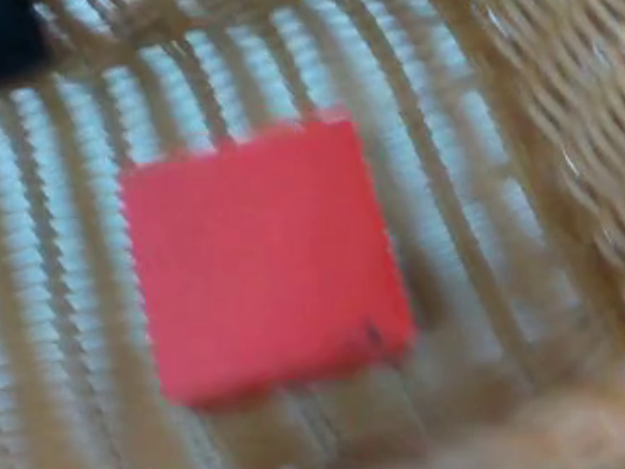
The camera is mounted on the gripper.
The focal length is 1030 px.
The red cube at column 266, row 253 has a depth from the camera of 21.2cm.
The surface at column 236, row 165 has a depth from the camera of 21.7cm.
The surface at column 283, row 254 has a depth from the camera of 21.2cm.
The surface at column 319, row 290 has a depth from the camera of 21.1cm.
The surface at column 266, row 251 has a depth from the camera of 21.3cm.
